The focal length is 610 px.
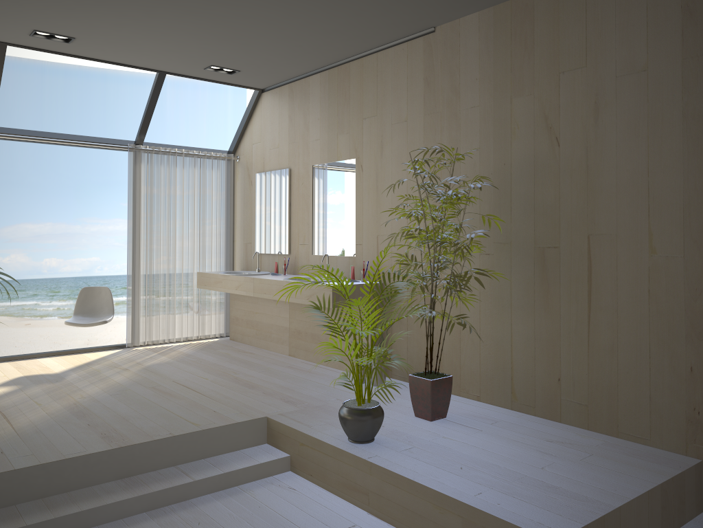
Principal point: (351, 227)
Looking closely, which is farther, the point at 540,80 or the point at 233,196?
the point at 233,196

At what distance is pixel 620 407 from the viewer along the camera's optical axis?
3480mm

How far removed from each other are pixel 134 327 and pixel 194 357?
35.0 inches

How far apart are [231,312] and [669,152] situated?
191 inches

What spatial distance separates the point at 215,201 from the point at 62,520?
4.30 meters

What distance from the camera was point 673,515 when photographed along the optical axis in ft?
9.56

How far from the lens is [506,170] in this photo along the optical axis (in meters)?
4.12

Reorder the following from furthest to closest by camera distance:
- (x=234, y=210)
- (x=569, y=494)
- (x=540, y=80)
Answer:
(x=234, y=210), (x=540, y=80), (x=569, y=494)

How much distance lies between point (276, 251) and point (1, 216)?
11245mm

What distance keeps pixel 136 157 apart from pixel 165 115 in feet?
35.0

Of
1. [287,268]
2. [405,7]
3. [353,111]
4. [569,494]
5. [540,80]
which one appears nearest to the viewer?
[569,494]

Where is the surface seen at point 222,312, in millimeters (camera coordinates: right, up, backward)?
(-1466, -961, -6885)

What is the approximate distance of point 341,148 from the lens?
5.52 m

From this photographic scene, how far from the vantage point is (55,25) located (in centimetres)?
462

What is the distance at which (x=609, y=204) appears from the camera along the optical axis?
3549 millimetres

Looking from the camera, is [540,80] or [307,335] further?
[307,335]

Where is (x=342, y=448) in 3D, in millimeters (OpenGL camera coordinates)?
(-50, -1199, -3301)

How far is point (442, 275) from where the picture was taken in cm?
455

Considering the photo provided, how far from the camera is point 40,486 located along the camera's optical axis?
305 centimetres

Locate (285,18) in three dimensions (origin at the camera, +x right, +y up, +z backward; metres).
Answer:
(-0.49, 1.53, -4.48)

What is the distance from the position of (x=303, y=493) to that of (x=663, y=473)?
185 centimetres

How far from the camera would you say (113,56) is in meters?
5.40
